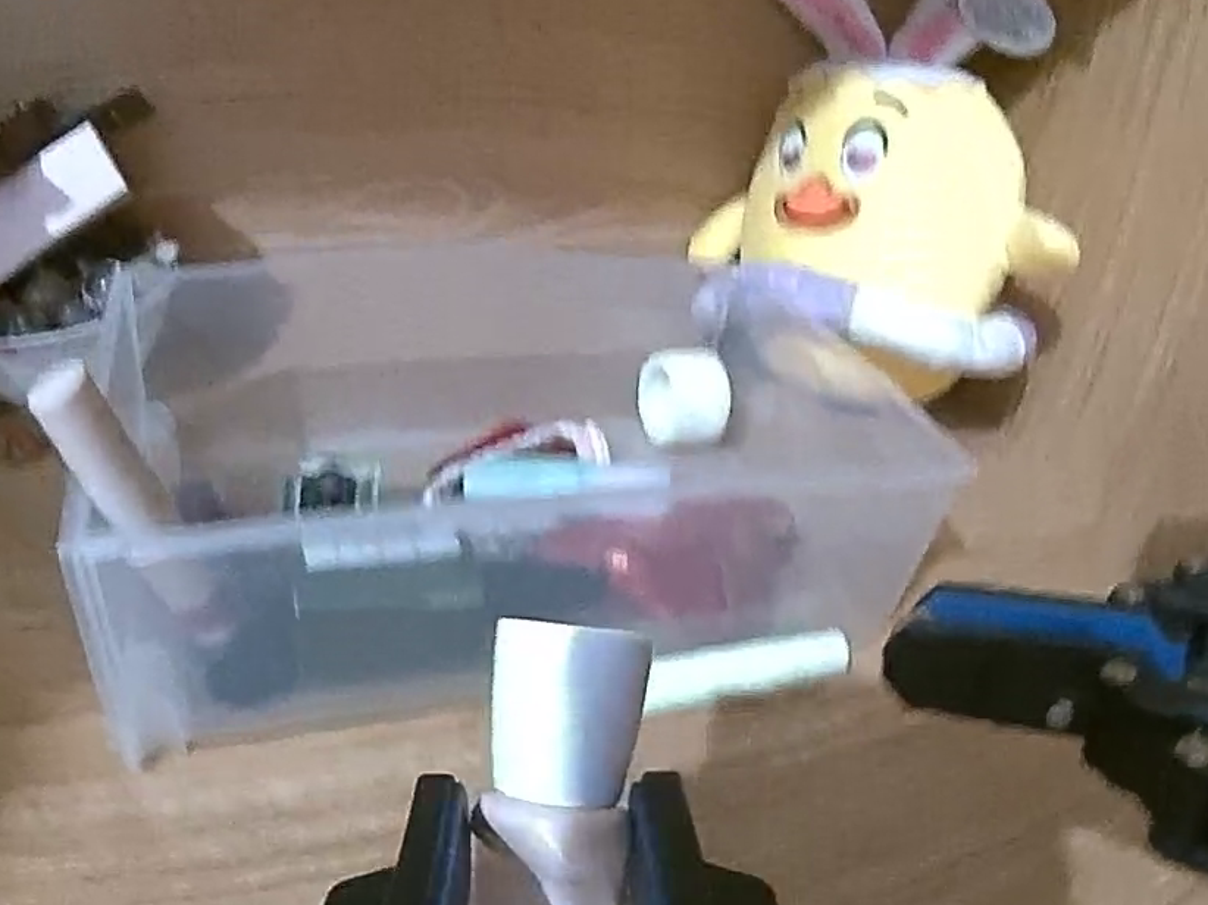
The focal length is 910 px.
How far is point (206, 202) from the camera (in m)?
0.382
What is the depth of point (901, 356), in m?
0.359
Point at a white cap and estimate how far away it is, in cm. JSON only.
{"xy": [565, 695], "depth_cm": 11.5}
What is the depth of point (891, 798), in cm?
25.3
